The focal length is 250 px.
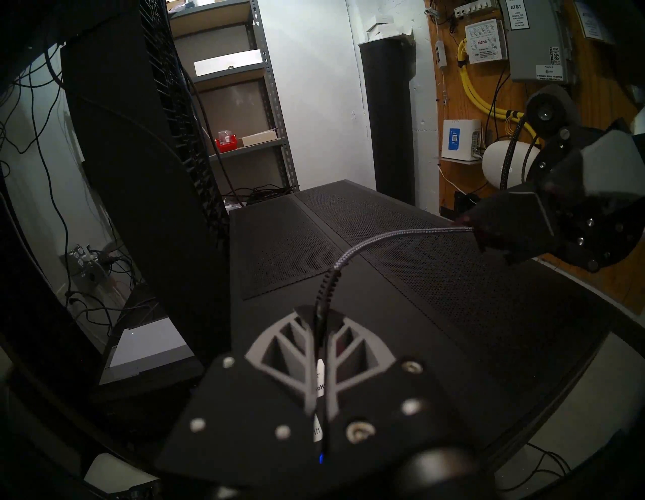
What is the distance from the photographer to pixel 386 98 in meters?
1.43

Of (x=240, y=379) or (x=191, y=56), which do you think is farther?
(x=191, y=56)

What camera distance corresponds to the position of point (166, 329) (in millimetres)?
743

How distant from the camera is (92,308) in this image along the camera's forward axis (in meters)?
0.92

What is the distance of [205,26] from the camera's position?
110.3 cm

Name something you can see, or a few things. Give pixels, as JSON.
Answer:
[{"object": "long thin light-grey braided cable", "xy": [383, 235]}]

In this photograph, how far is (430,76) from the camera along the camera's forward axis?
125.8 centimetres

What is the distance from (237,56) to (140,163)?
1.15 m

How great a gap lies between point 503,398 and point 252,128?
1.72 metres

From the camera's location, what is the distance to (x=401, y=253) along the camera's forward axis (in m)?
0.31

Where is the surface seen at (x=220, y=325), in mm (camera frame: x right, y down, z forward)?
(-204, 156, 481)

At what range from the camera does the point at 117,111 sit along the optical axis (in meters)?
0.28

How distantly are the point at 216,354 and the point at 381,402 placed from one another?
54.5cm

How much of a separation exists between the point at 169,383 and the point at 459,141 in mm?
1523

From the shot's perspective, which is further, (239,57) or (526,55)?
(239,57)

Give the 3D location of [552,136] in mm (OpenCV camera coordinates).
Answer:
(140, -68, 119)

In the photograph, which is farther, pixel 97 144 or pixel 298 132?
pixel 298 132

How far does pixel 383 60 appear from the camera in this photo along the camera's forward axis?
130.9 centimetres
